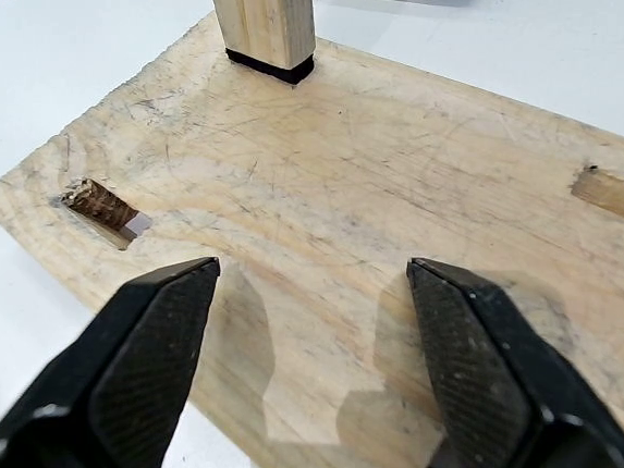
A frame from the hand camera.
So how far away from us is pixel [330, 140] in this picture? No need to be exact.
Around 13 centimetres
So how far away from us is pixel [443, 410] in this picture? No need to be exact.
Around 7 centimetres
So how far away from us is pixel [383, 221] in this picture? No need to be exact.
Around 11 centimetres
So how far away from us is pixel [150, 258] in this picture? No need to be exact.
Around 12 centimetres
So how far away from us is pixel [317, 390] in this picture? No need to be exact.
Around 9 centimetres
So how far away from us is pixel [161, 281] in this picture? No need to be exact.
Around 7 centimetres
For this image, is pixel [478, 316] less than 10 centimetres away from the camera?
Yes
